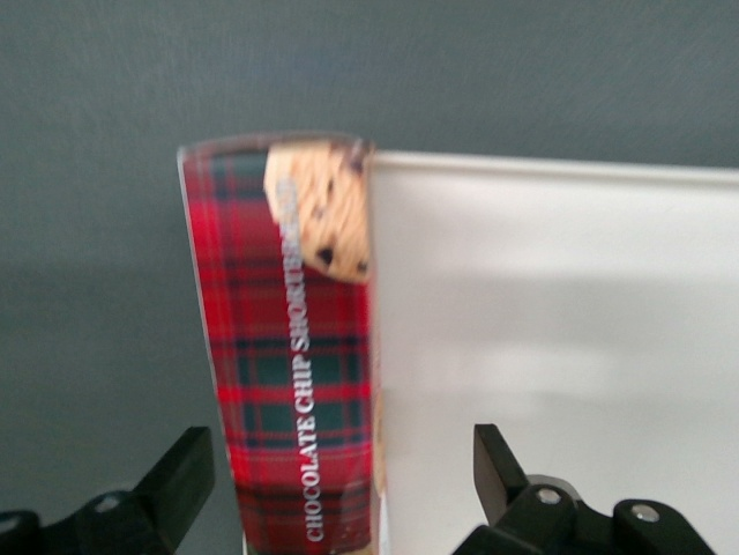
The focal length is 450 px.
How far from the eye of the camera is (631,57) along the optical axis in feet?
0.57

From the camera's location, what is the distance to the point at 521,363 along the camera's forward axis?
0.657 feet

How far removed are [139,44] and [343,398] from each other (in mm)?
159

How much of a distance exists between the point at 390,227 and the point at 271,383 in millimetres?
85

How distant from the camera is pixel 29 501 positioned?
0.727 ft

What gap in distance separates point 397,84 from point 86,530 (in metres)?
0.17

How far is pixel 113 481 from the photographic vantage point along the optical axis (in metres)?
0.22

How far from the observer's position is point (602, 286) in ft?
0.63

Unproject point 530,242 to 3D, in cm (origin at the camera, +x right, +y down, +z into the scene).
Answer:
(6.7, -1.7, 18.9)

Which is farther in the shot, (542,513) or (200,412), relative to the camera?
(200,412)

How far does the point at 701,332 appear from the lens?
19.7cm

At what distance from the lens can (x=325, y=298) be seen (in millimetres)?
130

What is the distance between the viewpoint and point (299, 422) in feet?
0.45

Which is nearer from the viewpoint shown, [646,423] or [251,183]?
[251,183]

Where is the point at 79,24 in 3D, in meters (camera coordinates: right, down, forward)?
(-0.115, -0.101, 0.175)

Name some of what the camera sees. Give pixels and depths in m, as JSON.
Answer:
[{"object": "red cookie box", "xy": [290, 347], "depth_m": 0.133}]

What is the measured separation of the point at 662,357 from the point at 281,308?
0.568 ft

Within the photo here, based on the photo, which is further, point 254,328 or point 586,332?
point 586,332
